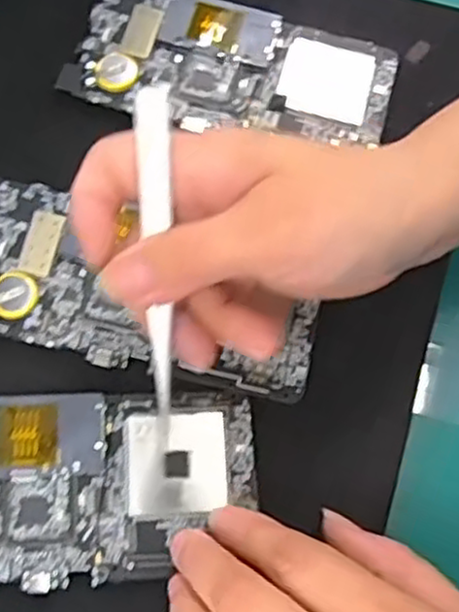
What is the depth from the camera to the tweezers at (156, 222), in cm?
24.5
